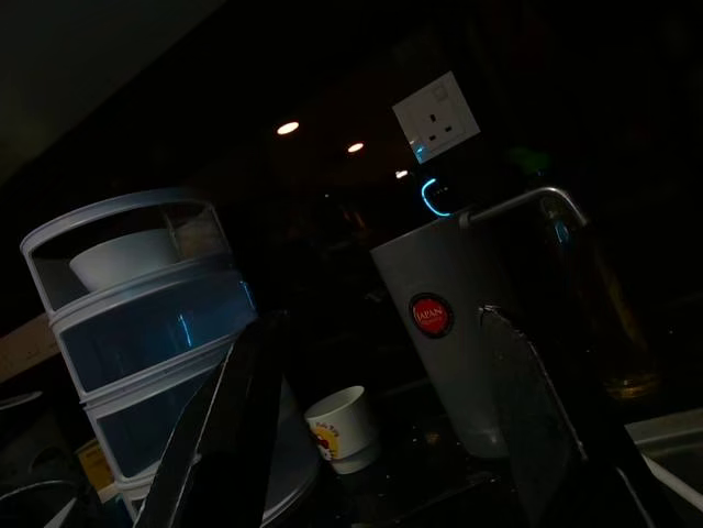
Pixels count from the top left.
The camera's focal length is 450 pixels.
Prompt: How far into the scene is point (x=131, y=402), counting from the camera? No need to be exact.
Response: 20 in

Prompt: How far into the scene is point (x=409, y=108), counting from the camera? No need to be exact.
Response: 24 in

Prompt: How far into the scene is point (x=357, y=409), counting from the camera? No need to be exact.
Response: 21 in

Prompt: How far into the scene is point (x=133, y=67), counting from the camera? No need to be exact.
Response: 26 in

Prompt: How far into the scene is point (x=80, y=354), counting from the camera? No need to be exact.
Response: 21 in

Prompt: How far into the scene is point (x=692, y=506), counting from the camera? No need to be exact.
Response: 13 in

